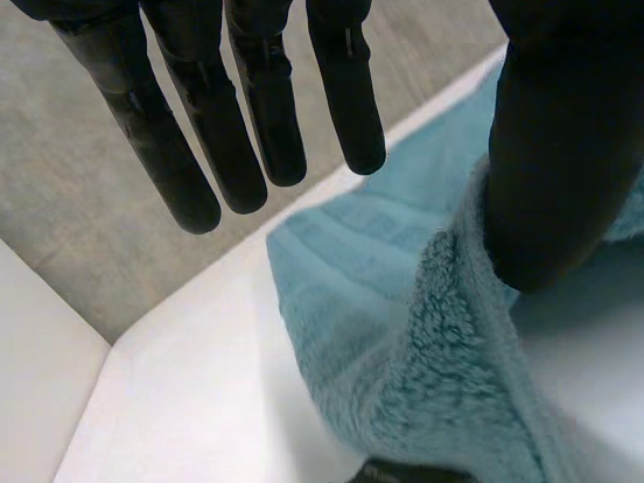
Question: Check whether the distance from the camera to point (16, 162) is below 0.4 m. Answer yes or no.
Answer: No

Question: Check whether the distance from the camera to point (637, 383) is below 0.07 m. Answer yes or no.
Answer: No

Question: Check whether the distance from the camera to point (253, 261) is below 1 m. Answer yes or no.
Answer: Yes

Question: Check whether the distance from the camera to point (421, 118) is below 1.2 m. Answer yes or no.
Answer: Yes

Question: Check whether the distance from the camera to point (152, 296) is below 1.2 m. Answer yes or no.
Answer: Yes

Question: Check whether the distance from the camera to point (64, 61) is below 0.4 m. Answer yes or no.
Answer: No

